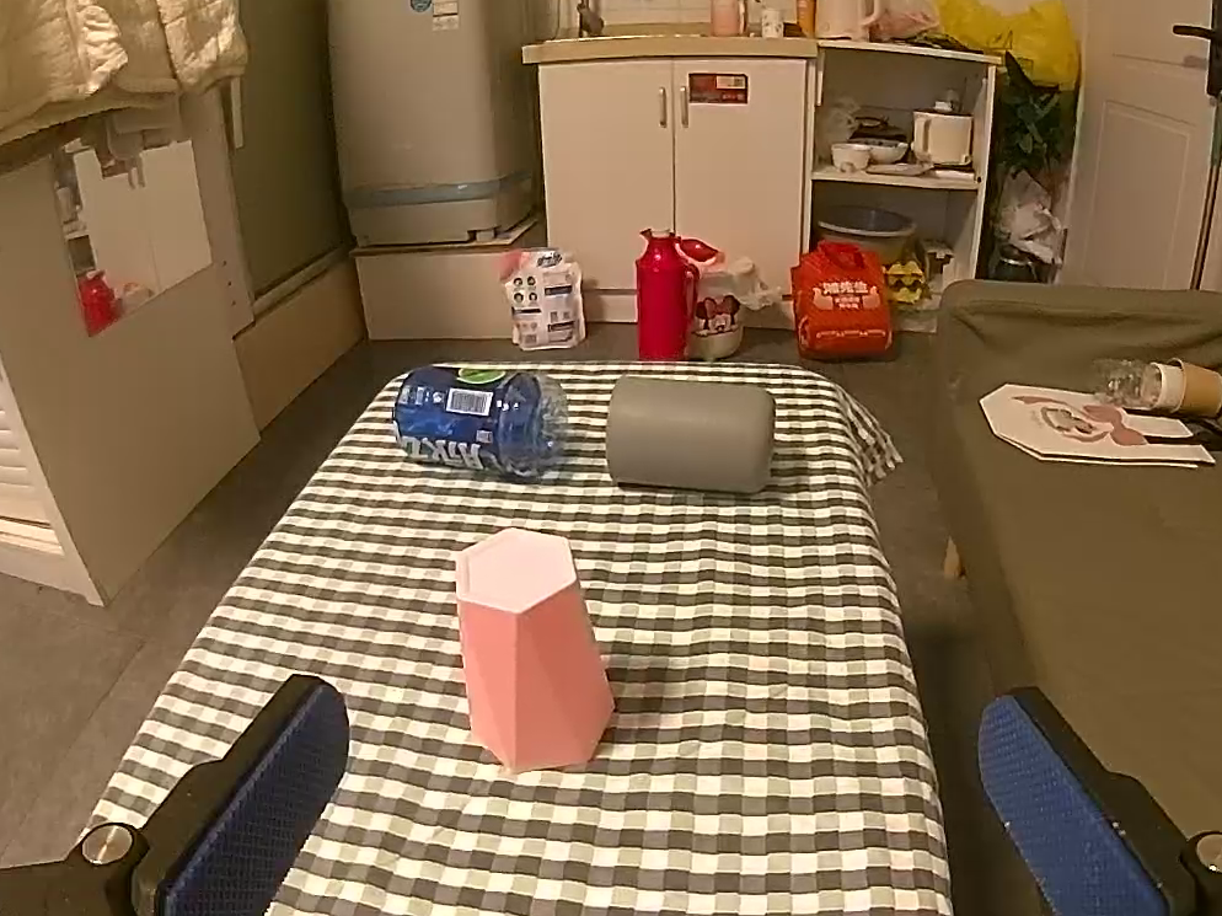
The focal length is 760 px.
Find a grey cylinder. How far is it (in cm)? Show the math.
Location: (671, 430)
Edge pixels: (606, 427), (772, 441)
Span in the image = sqrt((772 - 606)^2 + (441 - 427)^2) = 167 px
Physical span ≈ 10.4 cm
Distance from the camera = focal length * physical span / span in the image = 760 * 10.4 / 167 = 47.3 cm
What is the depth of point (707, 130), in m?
1.810
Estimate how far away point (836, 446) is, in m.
0.546
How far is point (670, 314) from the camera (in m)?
1.717
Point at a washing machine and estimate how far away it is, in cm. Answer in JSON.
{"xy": [425, 36], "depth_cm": 161.9}
